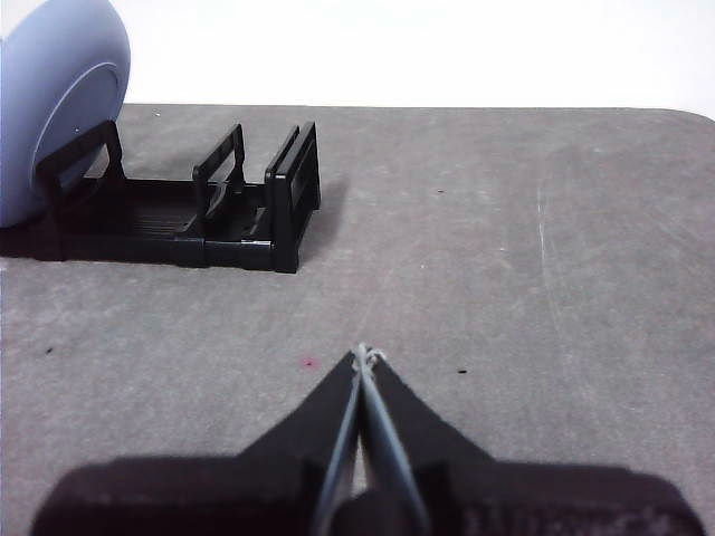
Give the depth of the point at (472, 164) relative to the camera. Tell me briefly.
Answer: About 551 mm from the camera.
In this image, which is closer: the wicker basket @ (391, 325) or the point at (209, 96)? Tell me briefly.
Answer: I don't see the wicker basket anywhere in the frame.
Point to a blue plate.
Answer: (56, 107)
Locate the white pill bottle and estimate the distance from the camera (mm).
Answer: I can't spot any white pill bottle.
